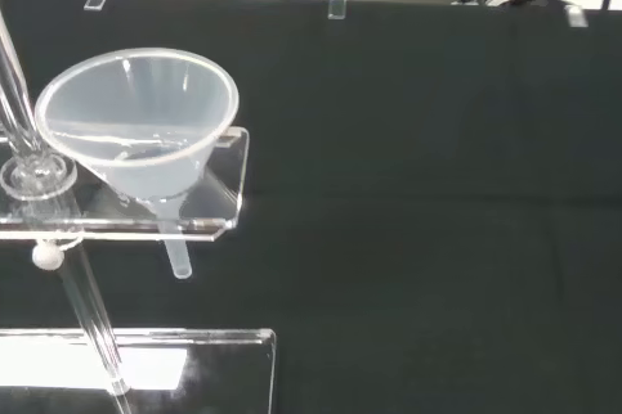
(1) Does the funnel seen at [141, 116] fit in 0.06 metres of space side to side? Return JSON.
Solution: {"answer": false}
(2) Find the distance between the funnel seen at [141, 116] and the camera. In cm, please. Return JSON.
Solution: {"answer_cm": 38.5}
